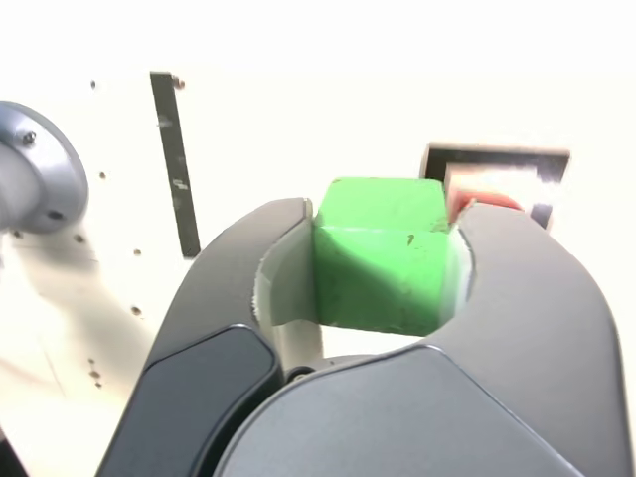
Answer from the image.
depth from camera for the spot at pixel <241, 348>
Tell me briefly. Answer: Maybe 7.1 centimetres.
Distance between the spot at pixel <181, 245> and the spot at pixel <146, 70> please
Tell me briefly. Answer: About 13.7 centimetres, straight-line.
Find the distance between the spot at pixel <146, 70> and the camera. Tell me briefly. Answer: 25.9 centimetres or so.
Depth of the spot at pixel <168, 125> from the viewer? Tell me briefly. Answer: Roughly 27.7 centimetres.
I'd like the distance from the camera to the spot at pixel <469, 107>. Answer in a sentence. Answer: That's 24.9 centimetres.
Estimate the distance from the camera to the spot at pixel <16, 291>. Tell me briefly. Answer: Approximately 37.2 centimetres.
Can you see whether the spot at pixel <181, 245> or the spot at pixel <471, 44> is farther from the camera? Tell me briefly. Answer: Farther: the spot at pixel <181, 245>
